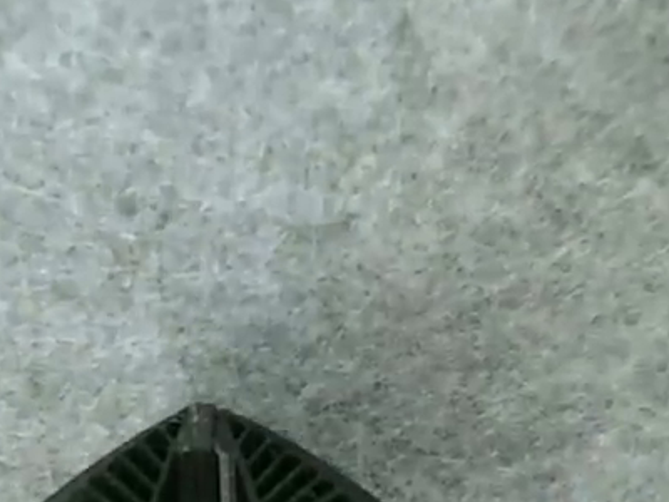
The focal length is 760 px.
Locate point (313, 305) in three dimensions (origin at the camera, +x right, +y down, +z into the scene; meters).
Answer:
(-0.003, 0.008, 0.115)

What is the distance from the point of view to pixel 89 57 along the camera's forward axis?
0.335 feet

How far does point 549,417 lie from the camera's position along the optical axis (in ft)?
0.41

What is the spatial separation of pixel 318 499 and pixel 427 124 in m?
0.05

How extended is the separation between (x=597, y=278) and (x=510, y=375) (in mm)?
19

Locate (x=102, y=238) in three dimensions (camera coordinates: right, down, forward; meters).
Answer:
(-0.034, -0.002, 0.108)

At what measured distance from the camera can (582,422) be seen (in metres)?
0.12

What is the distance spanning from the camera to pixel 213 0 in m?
0.10

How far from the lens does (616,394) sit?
124 millimetres

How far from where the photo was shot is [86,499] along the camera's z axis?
0.10 m

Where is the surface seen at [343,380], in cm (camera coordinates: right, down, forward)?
(0.1, 2.0, 11.8)

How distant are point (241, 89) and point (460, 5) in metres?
0.03

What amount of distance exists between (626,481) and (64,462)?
0.297 feet

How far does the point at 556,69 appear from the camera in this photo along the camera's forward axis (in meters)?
0.11

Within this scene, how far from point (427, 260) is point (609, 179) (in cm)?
2.8

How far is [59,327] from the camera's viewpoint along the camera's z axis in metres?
0.11

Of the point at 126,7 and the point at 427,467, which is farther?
the point at 427,467

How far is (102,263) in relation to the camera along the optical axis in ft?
0.36

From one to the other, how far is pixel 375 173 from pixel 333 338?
2.6cm
